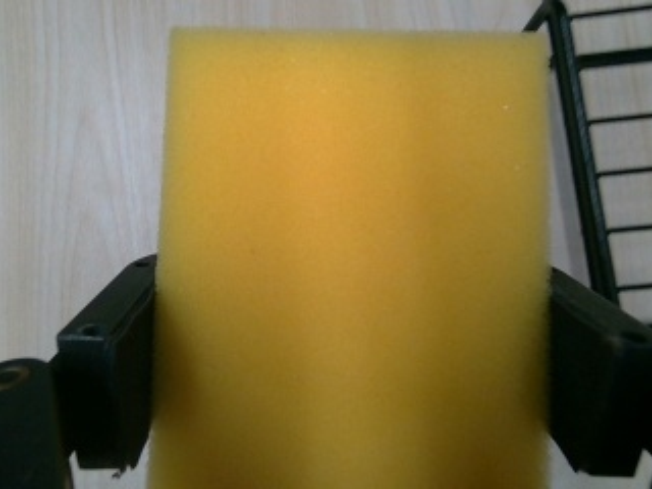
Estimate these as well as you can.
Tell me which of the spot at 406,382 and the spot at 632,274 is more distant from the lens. spot at 632,274
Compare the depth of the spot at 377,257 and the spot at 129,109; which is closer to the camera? spot at 377,257
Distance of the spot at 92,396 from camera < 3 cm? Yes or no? no
